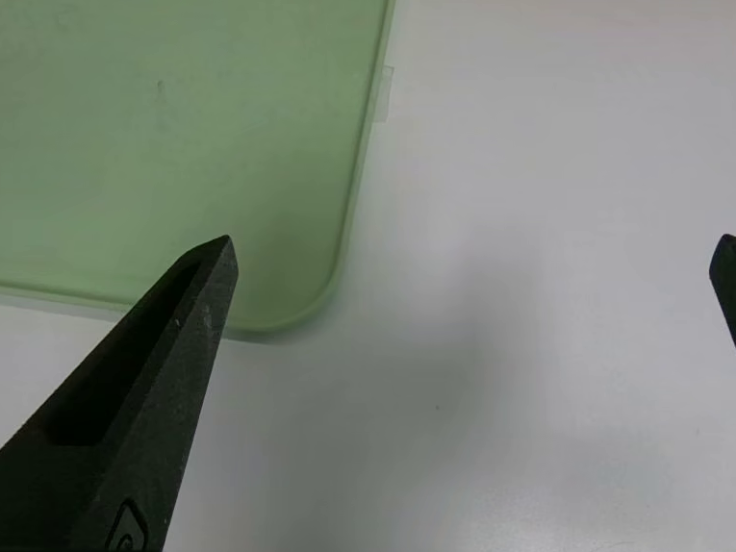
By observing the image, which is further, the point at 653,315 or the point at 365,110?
the point at 365,110

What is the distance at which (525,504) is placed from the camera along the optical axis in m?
0.241

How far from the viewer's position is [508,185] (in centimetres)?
28.1

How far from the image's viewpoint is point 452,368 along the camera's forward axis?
0.853 ft

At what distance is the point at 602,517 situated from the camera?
23.6 cm

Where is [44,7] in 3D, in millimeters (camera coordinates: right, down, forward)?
(-165, -138, 335)

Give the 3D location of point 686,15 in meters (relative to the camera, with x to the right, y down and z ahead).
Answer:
(0.158, -0.130, 0.298)

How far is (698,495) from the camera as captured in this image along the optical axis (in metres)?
0.234

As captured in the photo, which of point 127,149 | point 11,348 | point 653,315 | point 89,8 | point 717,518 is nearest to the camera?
point 717,518

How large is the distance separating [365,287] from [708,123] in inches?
6.99

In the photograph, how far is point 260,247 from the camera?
283 millimetres

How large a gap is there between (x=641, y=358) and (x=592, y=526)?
71 mm

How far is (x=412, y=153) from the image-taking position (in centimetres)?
29.2

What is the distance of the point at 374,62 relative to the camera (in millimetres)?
305

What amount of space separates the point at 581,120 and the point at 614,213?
0.159ft

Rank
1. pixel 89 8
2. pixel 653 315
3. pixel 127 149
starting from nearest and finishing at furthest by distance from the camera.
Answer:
pixel 653 315, pixel 127 149, pixel 89 8

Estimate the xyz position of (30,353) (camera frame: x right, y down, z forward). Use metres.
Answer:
(-0.146, 0.034, 0.282)

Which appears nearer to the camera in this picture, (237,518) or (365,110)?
(237,518)

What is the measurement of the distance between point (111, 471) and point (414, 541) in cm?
19.4

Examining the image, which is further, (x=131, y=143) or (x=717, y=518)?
(x=131, y=143)

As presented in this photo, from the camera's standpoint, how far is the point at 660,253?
0.264m

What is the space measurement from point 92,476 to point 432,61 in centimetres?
27.4

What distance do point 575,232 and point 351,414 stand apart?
12.6 centimetres
